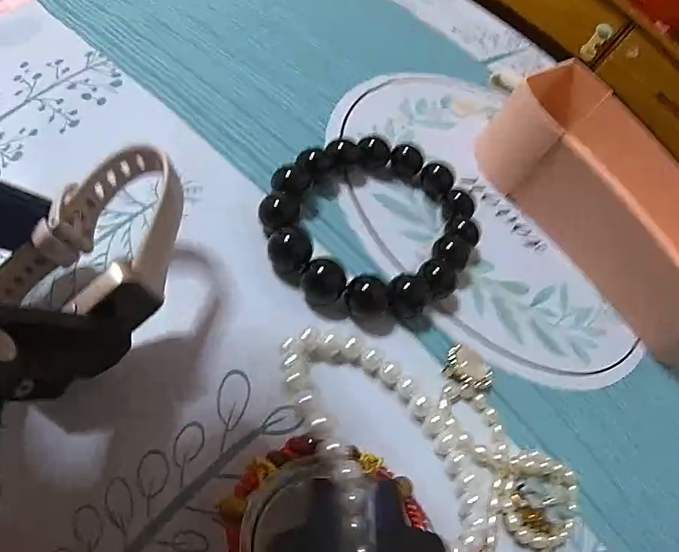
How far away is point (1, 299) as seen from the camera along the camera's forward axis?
0.374ft

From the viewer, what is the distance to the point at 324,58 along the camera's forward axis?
247mm

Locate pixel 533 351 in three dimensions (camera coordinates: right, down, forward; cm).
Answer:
(8.1, 2.9, 17.8)

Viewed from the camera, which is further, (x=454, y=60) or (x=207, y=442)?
(x=454, y=60)

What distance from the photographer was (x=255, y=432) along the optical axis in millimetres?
127

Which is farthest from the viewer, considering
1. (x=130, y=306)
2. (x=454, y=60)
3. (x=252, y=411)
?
(x=454, y=60)

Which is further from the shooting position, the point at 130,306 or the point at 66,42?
the point at 66,42

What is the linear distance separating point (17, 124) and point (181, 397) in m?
0.153

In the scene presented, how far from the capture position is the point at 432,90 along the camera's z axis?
0.264 metres

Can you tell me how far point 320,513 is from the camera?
0.096 m

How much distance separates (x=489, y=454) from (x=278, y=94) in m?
0.187

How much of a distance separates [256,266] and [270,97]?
10.0 cm

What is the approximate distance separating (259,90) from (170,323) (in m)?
0.132

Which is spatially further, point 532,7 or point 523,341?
point 532,7

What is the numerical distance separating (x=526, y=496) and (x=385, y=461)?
56 millimetres

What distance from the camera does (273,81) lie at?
221 millimetres

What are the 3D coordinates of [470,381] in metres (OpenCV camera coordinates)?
(0.047, 0.037, 0.157)

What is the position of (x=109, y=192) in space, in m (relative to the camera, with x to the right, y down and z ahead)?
(-0.069, -0.029, 0.127)

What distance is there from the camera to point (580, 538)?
13.9 centimetres

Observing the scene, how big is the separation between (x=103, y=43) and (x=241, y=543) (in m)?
0.252

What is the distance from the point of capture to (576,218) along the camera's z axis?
0.204 m

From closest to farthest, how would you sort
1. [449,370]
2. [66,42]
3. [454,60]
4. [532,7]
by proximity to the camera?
1. [449,370]
2. [66,42]
3. [454,60]
4. [532,7]

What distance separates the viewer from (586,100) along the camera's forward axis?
0.905 feet
